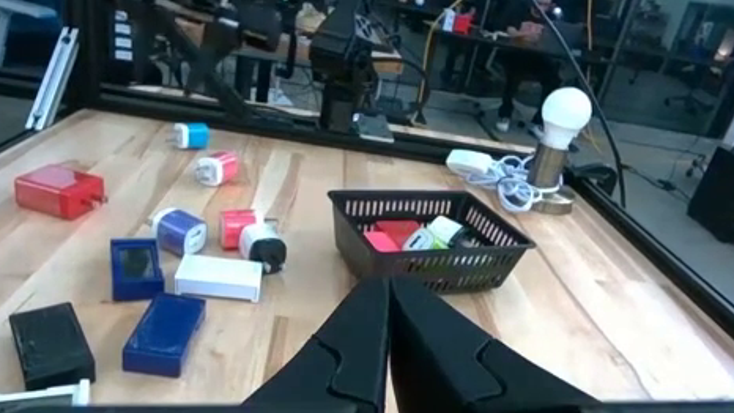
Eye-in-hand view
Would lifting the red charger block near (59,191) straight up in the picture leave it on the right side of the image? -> No.
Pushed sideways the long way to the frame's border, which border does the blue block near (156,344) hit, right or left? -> Right.
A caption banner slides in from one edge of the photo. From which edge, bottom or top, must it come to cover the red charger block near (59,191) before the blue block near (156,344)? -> Top.
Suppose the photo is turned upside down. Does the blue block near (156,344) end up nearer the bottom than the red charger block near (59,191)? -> No.
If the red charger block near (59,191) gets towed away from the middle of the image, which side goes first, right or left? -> Left.
